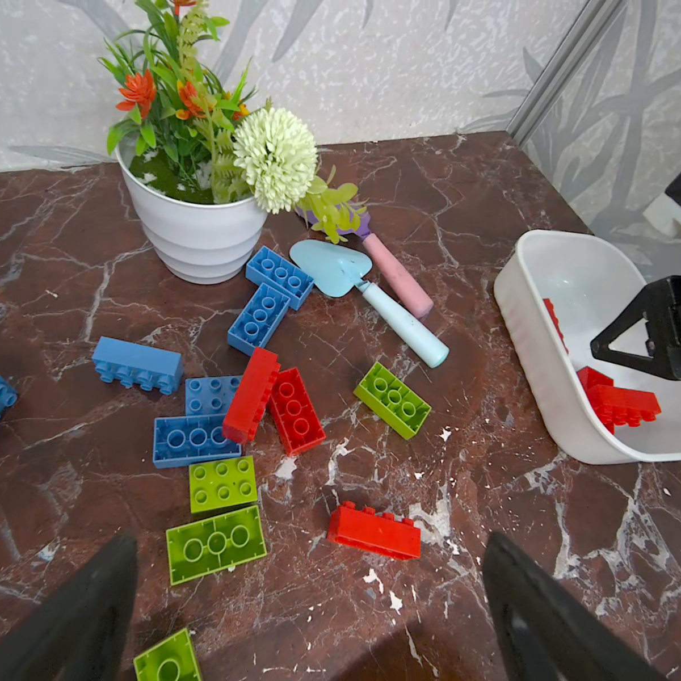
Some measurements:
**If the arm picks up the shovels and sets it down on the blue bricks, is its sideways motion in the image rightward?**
no

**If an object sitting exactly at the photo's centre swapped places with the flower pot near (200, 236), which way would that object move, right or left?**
left

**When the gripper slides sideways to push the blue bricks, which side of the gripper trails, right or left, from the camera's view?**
right

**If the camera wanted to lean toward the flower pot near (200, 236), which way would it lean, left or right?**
left

